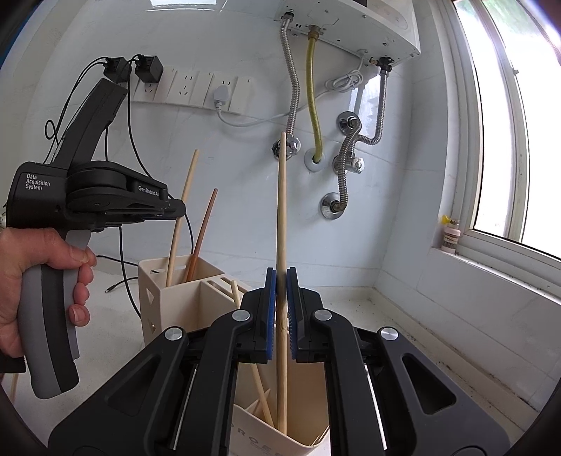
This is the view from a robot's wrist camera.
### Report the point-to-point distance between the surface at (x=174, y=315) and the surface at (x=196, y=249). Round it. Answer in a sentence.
From the surface at (x=174, y=315) to the surface at (x=196, y=249) it is 0.09 m.

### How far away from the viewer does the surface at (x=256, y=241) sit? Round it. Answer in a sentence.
From where the picture was taken, the surface at (x=256, y=241) is about 0.48 m away.

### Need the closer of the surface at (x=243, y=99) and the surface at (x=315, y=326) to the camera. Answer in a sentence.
Comparing how far the surface at (x=243, y=99) and the surface at (x=315, y=326) are from the camera, the nearer is the surface at (x=315, y=326).

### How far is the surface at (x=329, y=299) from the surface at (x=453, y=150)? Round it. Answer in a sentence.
The actual distance between the surface at (x=329, y=299) and the surface at (x=453, y=150) is close to 0.52 m.

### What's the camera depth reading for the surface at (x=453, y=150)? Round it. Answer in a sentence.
Relative to the camera, the surface at (x=453, y=150) sits at a depth of 0.40 m.

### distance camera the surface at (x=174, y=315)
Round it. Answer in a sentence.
As far as I can tell, the surface at (x=174, y=315) is 0.16 m from the camera.

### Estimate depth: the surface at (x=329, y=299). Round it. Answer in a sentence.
The surface at (x=329, y=299) appears at a camera distance of 0.55 m.

